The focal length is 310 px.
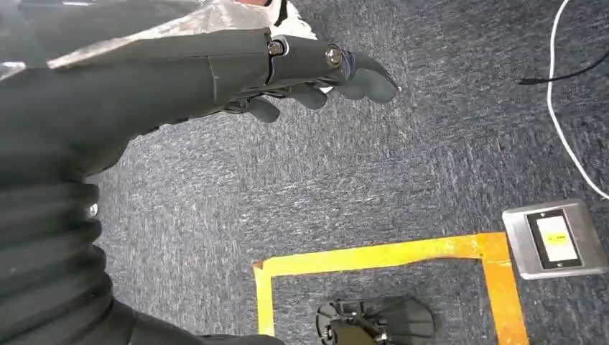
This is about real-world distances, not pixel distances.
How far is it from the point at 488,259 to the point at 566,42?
0.393 metres

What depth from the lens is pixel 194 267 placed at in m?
0.791

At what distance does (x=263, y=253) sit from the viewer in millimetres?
706

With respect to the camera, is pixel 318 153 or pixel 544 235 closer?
pixel 544 235

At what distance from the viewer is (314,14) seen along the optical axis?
2.509 ft

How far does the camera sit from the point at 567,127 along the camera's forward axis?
495mm

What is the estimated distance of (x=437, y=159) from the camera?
57.3cm

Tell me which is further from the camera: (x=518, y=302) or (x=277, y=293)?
(x=277, y=293)

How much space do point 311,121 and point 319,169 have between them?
0.386 ft

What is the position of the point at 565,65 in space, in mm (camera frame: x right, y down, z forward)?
(432, -184, 513)

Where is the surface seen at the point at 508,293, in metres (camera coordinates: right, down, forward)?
(0.317, 0.191, 0.487)

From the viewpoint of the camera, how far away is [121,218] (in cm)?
96.1

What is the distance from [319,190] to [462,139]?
0.298 meters

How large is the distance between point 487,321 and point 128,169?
1.038 metres

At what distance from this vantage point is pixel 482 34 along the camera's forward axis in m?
0.580

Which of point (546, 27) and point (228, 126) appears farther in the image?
point (228, 126)

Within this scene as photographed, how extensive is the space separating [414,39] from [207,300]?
76.3 centimetres

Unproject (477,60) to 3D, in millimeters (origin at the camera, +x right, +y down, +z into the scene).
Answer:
(317, -214, 575)

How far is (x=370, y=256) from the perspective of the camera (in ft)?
1.956

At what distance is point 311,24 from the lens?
0.764 metres

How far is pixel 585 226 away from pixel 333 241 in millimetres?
412
